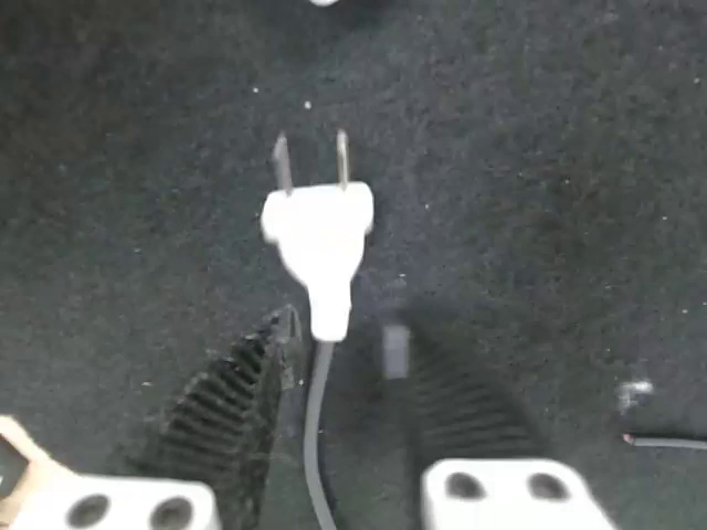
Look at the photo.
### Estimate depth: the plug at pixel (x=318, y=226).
Roughly 0.119 metres

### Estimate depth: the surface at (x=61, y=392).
Roughly 0.135 metres

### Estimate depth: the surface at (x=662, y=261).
Roughly 0.140 metres

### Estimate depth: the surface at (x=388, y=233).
Roughly 0.128 metres

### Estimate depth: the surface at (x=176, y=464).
Roughly 0.081 metres

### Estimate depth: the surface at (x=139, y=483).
Roughly 0.074 metres

